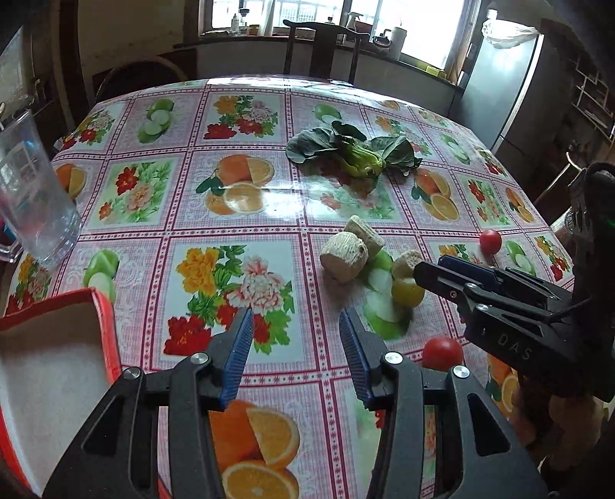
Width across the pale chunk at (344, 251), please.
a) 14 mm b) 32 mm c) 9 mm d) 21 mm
b
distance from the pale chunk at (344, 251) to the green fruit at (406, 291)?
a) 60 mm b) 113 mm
a
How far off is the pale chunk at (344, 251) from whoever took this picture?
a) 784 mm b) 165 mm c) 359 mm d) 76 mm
b
